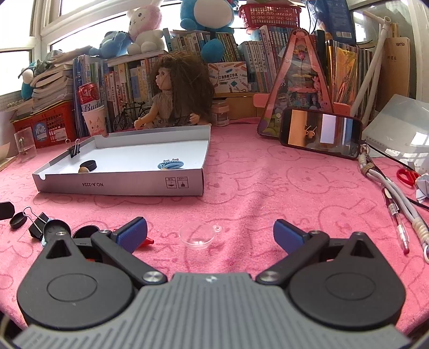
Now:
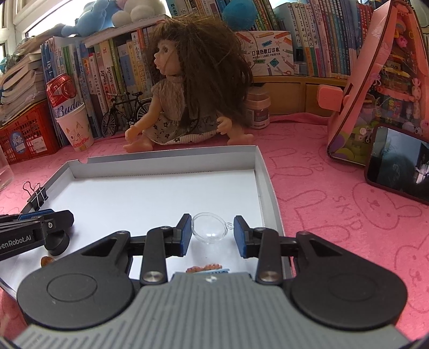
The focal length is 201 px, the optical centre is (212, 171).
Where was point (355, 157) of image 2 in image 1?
[276, 133]
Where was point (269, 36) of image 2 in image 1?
[230, 66]
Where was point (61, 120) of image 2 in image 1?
[86, 113]
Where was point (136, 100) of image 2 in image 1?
[140, 107]
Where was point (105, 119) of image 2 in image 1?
[116, 119]
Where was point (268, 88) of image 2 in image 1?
[228, 100]
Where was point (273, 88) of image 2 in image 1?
[232, 100]
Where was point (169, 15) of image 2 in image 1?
[167, 50]
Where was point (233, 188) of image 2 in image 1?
[194, 145]
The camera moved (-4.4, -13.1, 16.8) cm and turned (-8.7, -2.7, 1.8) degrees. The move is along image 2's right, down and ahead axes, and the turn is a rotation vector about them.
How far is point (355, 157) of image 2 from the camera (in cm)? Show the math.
Same point in image 1: (276, 133)
Lens distortion: too large to triangulate
Depth by eye ≈ 22.8 cm
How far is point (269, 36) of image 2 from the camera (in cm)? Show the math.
Same point in image 1: (230, 66)
Lens distortion: too large to triangulate
Depth by eye ≈ 31.9 cm
